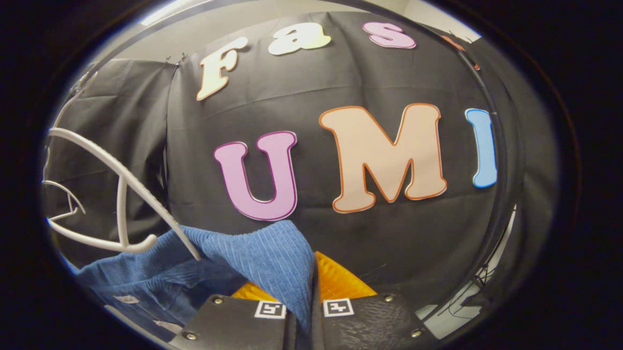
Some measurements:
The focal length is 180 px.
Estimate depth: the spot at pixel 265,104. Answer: 47 cm.
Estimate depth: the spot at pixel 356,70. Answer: 42 cm.
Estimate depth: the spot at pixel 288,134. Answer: 45 cm.
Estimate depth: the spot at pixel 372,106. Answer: 42 cm.
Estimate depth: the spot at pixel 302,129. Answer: 46 cm.
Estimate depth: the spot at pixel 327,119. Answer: 43 cm.
